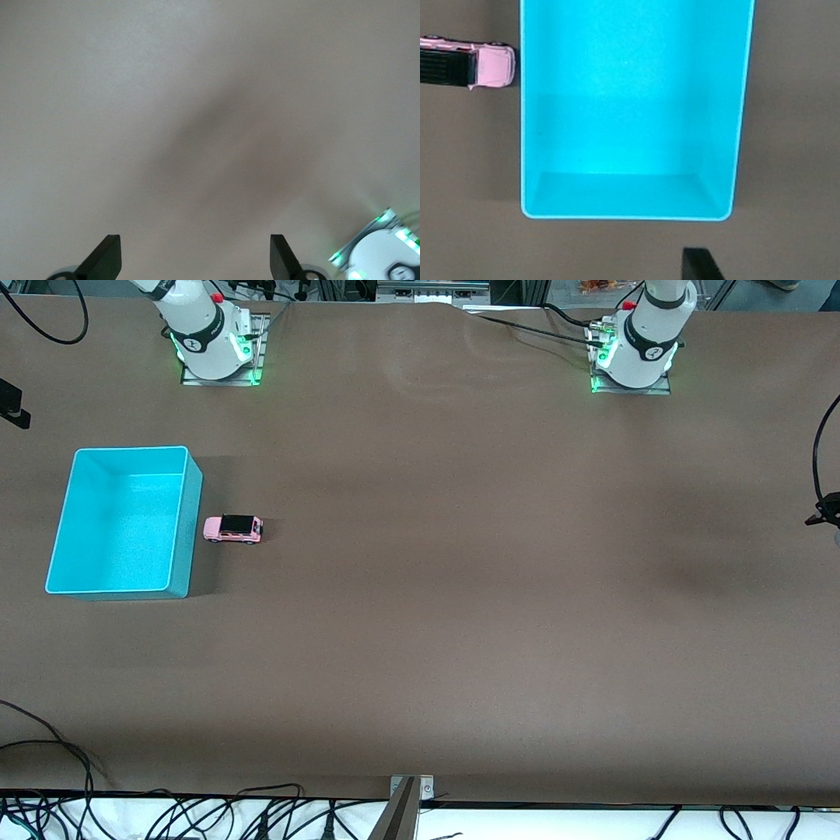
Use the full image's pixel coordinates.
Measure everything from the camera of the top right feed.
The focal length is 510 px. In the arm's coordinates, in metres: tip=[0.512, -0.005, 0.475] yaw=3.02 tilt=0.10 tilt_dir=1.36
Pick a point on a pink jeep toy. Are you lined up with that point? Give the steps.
Pink jeep toy: pixel (460, 63)
Spot straight below the gripper: (561, 40)
Gap right in the picture ≈ -0.118 m
Gap up in the picture ≈ -0.019 m
Picture right, in the arm's axes = (cos(yaw), sin(yaw)) = (cos(3.02), sin(3.02)) = (-0.993, 0.121)
Picture up, in the arm's axes = (-sin(yaw), cos(yaw)) = (-0.121, -0.993)
Move = gap right · picture right + gap up · picture up = -0.118 · (-0.993, 0.121) + (-0.019) · (-0.121, -0.993) = (0.119, 0.005) m
Goal = tip + move = (0.512, -0.005) + (0.119, 0.005) = (0.631, 0.000) m
Length of the move = √(0.119² + 0.005²) = 0.119 m
Lined up (within 0.02 m)? 0.119 ≥ 0.02, so no
